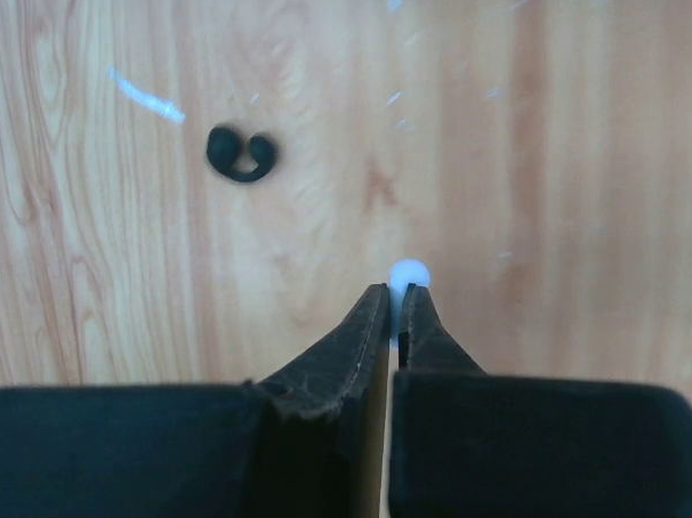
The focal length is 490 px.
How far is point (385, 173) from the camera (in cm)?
20.8
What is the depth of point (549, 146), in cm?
21.0
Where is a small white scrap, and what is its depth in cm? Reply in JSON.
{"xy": [160, 106], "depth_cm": 19.7}
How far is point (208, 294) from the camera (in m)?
0.213
